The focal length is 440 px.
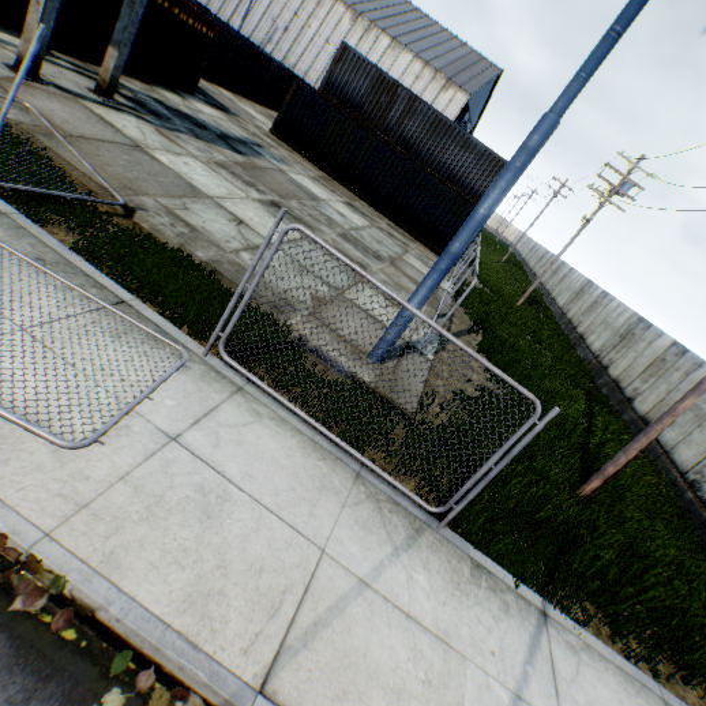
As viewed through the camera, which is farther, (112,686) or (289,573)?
(289,573)

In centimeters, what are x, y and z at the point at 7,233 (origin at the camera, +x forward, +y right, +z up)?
(560, -420, 148)

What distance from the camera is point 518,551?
653cm

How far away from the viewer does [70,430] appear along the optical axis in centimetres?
403

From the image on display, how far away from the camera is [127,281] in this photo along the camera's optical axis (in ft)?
20.3

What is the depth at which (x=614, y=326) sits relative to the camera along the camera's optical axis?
22026 mm

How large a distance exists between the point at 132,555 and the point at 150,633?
1.90ft

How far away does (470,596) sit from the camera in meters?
5.05

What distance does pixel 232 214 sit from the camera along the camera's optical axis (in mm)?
10506

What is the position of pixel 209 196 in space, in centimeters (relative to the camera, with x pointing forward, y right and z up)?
(1057, -340, 376)

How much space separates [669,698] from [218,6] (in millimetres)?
61418

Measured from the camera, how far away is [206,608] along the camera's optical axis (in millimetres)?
3485

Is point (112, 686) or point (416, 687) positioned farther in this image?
point (416, 687)

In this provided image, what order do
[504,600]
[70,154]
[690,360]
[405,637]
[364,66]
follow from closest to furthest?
[405,637]
[504,600]
[70,154]
[690,360]
[364,66]

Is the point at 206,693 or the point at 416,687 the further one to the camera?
the point at 416,687

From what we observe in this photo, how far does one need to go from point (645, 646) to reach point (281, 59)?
2170 inches

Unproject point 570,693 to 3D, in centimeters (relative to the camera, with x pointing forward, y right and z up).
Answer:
(473, 238, -369)

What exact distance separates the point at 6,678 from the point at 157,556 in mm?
997

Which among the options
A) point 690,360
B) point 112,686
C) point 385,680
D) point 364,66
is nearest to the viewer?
point 112,686

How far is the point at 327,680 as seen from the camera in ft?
11.6

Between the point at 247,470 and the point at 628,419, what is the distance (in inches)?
641

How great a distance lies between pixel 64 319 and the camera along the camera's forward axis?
5004 millimetres

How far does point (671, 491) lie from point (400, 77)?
46.7 meters
